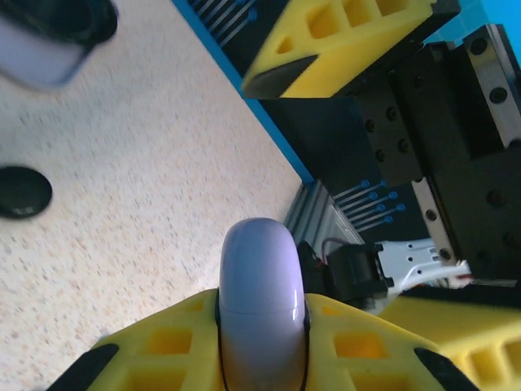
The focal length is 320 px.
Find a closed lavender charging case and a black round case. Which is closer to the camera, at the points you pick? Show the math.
Closed lavender charging case: at (260, 302), depth ≈ 7.0 cm
Black round case: at (20, 191), depth ≈ 25.8 cm
Compare the depths: 7.0 < 25.8
Closer: closed lavender charging case
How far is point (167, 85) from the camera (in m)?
0.477
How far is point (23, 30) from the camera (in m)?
0.331
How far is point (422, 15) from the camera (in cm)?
9.9
